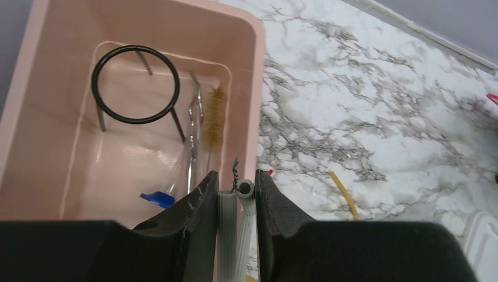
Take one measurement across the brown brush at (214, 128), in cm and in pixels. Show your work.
Physical size ≈ 2.9 cm
Opposite edges: (203, 127), (223, 129)
Apparent size = √((223 − 203)² + (129 − 127)²) = 20 px
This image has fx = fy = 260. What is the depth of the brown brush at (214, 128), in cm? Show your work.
Depth = focal length × physical size / apparent size = 260 × 2.9 / 20 = 37.7 cm
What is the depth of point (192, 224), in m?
0.074
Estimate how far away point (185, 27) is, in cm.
29.5
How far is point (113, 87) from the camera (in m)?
0.361
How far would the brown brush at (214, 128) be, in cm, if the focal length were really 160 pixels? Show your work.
Depth = focal length × physical size / apparent size = 160 × 2.9 / 20 = 23.2 cm
